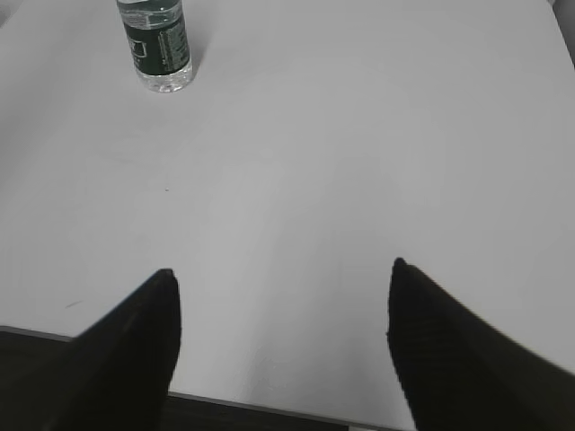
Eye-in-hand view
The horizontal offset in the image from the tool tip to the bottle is 0.111 m to the left.
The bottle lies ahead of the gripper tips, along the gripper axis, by 0.338 m.
